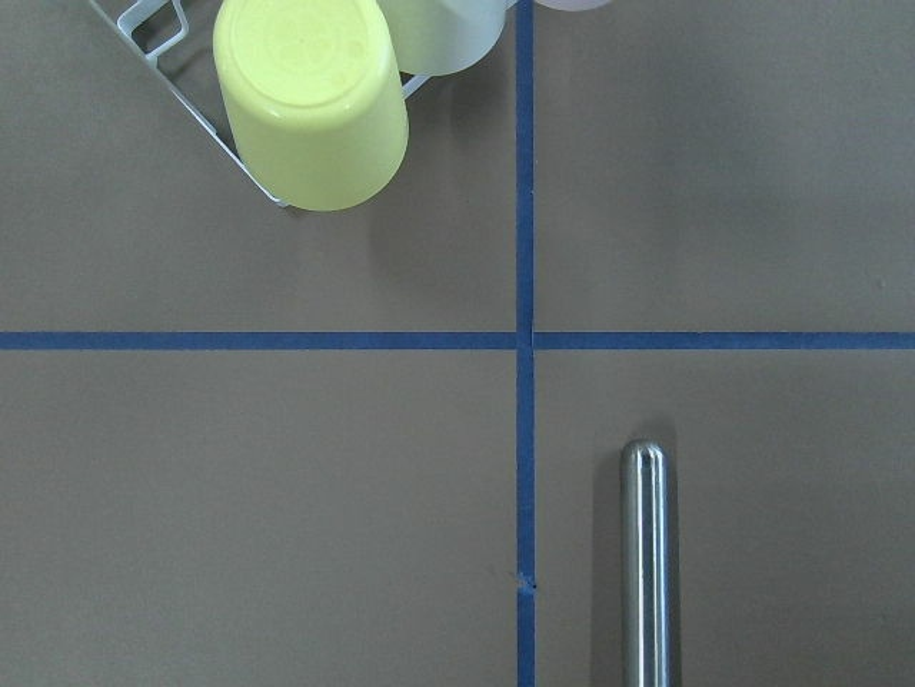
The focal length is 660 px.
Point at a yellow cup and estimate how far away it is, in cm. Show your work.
Pixel: (309, 78)
Endpoints: (229, 115), (398, 81)
Size in pixels = sqrt((398 - 229)^2 + (115 - 81)^2) = 172 px
Real size: about 6.0 cm
Distance from the camera = focal length * real size / size in pixels = 660 * 6.0 / 172 = 23.0 cm
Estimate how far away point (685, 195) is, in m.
0.378
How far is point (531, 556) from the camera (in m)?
0.371
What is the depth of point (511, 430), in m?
0.372
